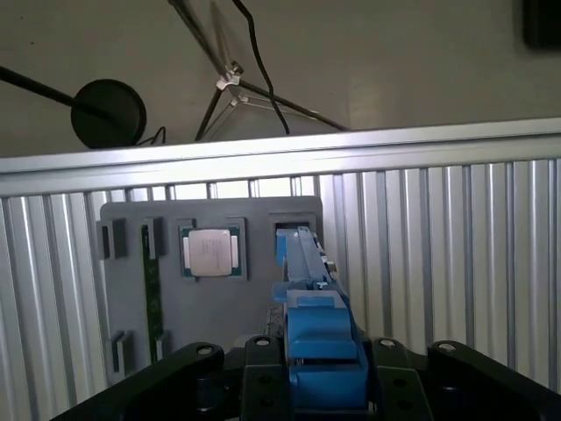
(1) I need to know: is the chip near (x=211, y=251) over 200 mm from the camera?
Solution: Yes
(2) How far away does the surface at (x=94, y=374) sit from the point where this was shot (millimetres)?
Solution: 341 mm
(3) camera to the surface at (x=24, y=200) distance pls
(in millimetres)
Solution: 328 mm
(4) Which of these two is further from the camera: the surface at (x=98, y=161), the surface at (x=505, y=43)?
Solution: The surface at (x=505, y=43)
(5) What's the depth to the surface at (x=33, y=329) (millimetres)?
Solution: 338 mm
